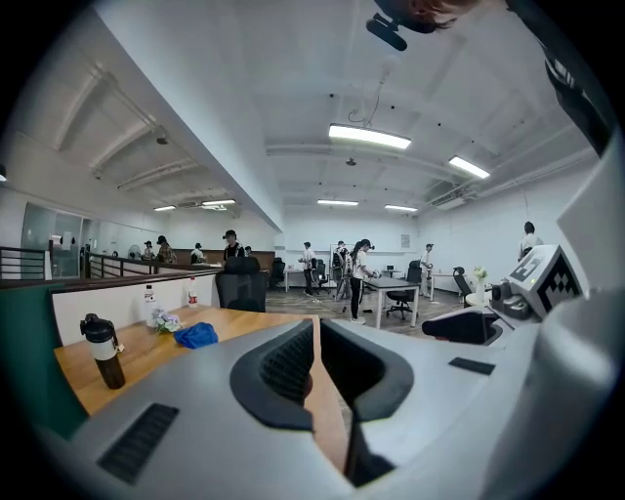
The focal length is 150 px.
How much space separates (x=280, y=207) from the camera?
4465 mm

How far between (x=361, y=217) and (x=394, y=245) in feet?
5.46

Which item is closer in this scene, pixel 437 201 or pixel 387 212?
pixel 437 201

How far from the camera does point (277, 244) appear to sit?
4936 mm

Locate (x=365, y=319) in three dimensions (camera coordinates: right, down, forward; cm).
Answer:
(99.9, 132.6, 251.1)

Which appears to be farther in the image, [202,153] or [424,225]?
[424,225]

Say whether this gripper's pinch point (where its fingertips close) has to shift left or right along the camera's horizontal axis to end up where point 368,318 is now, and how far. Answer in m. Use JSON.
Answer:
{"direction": "right", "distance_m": 1.070}

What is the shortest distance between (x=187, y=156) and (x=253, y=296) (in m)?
3.36

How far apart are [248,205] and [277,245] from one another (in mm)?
2502

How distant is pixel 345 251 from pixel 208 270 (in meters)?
3.29

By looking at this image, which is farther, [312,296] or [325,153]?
[312,296]

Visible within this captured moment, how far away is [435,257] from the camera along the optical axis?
435.6cm

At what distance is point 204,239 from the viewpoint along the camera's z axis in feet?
14.86

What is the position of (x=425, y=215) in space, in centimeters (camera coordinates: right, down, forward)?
(442.9, -132.9, 487.3)

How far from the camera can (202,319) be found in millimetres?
705

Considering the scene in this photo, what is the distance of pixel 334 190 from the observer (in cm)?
436.3

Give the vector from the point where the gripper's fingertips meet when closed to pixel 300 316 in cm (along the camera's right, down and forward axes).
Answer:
(-9.0, 40.9, 83.8)

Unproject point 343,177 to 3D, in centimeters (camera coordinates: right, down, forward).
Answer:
(83.2, -193.7, 368.1)

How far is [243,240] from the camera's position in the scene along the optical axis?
4.86 meters

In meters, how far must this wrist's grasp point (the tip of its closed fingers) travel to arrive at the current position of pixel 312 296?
4.35

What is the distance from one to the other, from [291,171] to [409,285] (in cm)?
354.2

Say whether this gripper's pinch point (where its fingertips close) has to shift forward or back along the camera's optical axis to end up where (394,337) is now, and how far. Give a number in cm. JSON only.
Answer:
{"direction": "back", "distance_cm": 4.5}

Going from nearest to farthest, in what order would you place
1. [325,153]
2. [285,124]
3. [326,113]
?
[326,113]
[285,124]
[325,153]

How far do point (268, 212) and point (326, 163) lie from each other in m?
1.77

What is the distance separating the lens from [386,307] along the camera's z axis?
3168 mm

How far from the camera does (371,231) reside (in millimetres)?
5135

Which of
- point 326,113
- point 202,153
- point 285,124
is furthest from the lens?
point 285,124
